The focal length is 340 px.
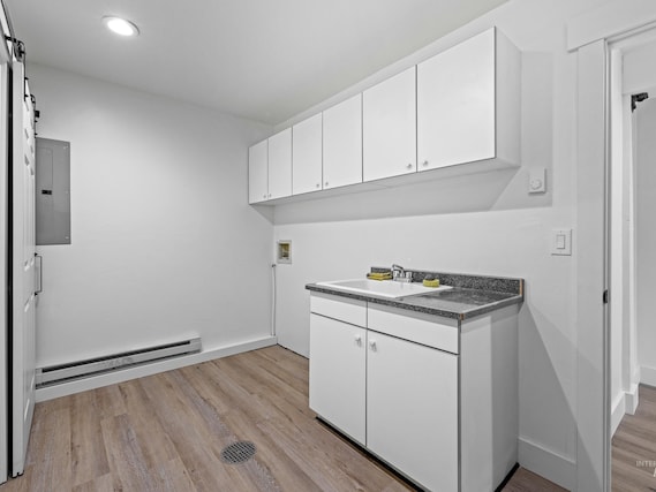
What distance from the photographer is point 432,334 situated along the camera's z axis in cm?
149

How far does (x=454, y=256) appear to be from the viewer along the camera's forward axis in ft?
6.90

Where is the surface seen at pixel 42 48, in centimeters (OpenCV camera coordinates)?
(-191, -132, 232)

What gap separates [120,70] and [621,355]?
13.5 ft

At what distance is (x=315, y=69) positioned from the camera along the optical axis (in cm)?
260

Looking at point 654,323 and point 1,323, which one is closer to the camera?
point 1,323

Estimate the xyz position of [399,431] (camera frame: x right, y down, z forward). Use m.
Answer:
(0.34, 0.89, 1.65)

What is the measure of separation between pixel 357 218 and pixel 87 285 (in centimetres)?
223

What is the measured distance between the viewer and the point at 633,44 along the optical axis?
1517 mm

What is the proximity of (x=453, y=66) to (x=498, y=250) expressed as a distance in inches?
39.1

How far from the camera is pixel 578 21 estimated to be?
159 cm

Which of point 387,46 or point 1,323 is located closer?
point 1,323

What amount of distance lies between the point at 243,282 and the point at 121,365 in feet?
4.18

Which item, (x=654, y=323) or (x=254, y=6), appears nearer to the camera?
(x=254, y=6)

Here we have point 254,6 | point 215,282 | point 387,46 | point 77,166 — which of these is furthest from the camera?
point 215,282

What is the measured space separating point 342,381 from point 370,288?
0.70 metres

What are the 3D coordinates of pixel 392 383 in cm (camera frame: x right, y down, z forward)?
(32, 67, 168)

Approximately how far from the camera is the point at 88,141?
8.98 ft

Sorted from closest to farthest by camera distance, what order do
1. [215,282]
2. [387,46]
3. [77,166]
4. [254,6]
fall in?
1. [254,6]
2. [387,46]
3. [77,166]
4. [215,282]

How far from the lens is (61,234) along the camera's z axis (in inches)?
104

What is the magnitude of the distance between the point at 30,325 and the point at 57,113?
61.9 inches

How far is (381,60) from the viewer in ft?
8.11

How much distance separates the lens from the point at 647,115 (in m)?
2.60
